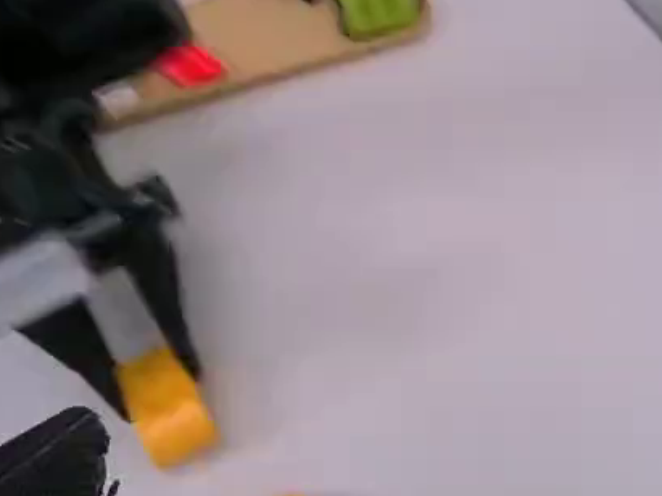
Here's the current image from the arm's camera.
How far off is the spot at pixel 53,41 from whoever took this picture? 291 millimetres
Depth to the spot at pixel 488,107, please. 456 millimetres
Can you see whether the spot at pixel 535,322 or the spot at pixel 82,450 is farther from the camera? the spot at pixel 535,322
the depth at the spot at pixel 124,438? 356 millimetres
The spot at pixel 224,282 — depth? 399 millimetres
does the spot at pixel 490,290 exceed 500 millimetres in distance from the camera no
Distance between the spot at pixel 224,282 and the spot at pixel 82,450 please 305 millimetres
